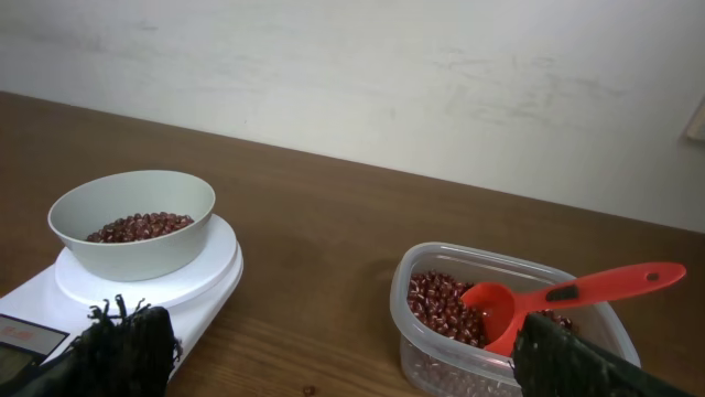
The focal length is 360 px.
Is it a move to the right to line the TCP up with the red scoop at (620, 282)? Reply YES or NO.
YES
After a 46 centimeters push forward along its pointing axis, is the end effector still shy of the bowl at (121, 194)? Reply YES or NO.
NO
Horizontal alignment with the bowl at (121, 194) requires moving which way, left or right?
Left, that's it.
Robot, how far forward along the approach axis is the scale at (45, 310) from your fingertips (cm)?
The scale at (45, 310) is 13.4 centimeters ahead.
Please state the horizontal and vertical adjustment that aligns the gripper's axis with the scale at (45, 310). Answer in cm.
In gripper coordinates, pointing the fingers straight at the scale at (45, 310) calls for a shift of 22.9 centimeters left and 11.7 centimeters down.
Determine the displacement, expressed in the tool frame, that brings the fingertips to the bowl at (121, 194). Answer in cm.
The hand-frame displacement from the fingertips to the bowl at (121, 194) is 21.7 centimeters left, 6.6 centimeters down and 23.4 centimeters forward.
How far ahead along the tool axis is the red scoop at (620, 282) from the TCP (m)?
About 0.087 meters along the axis.
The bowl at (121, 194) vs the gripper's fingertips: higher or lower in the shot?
In the shot, the bowl at (121, 194) appears higher than the gripper's fingertips.
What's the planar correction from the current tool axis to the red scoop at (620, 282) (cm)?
The gripper should go 14.8 centimeters right and 5.2 centimeters down.
